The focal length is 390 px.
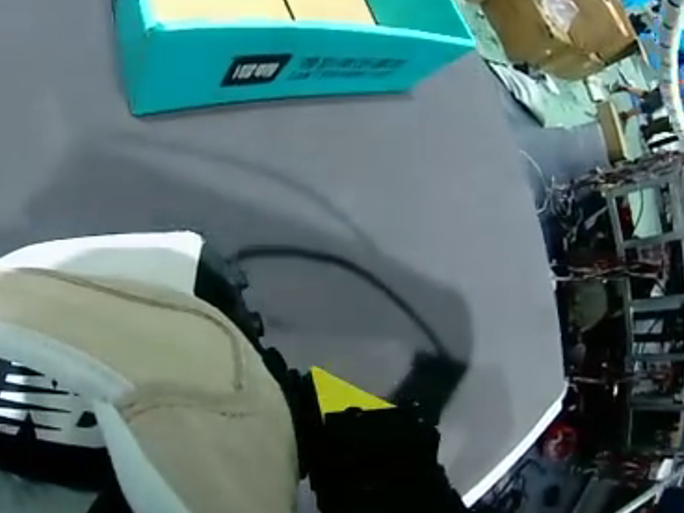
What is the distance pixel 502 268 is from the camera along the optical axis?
0.588m

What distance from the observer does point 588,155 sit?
9.155 feet

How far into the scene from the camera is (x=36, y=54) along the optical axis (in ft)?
0.869

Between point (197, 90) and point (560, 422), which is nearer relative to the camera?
point (197, 90)

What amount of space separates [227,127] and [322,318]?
22.0 cm

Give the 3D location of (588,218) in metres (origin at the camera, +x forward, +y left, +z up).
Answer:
(2.552, -1.879, 0.244)

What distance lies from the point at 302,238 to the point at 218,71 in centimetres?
18.5

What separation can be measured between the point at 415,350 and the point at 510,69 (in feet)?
7.642

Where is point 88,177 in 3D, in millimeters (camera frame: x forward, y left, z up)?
(294, 224, 69)

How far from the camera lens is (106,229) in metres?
0.300

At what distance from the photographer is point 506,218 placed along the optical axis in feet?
2.000

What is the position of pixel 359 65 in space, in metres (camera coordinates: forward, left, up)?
(0.375, -0.024, 0.195)

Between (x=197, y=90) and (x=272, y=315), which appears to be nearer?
(x=197, y=90)

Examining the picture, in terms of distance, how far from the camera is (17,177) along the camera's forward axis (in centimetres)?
25.6

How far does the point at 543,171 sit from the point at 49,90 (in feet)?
8.336

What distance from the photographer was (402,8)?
0.458 meters

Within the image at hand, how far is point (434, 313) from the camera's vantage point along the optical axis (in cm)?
49.4

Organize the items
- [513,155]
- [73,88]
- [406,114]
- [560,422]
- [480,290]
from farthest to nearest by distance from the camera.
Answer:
[560,422]
[513,155]
[480,290]
[406,114]
[73,88]

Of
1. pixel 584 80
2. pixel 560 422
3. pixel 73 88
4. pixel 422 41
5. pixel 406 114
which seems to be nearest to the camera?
pixel 73 88

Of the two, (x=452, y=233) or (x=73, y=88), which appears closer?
(x=73, y=88)

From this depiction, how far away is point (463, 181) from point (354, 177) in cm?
20.1

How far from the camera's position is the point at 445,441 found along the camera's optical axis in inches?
19.40

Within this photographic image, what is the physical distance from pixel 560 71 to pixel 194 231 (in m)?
3.264
